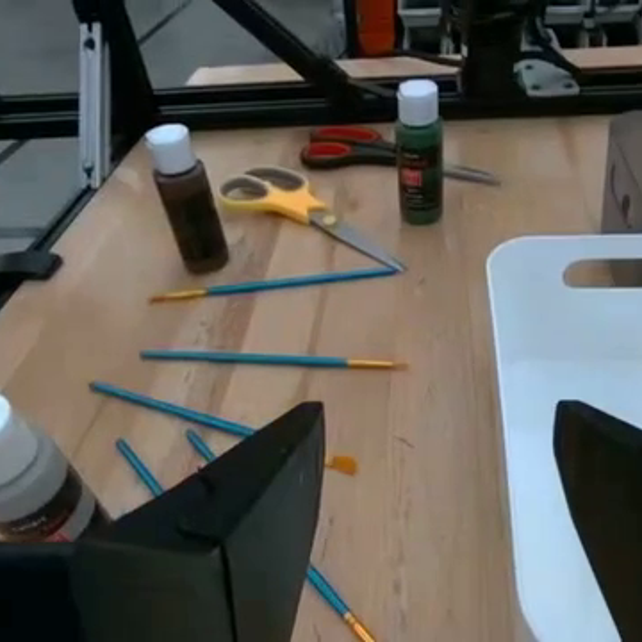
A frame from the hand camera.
In the tool frame, the brown bottle at [186, 193] is offset from the fingertips by 5.4in to the left, 0.1in up and 11.0in forward.
In the gripper's forward direction, the gap from the tips to the green bottle at [419, 129] measures 12.3in.
In the tool frame, the green bottle at [419, 129]'s up/down displacement from the approach line is 1.6in up.
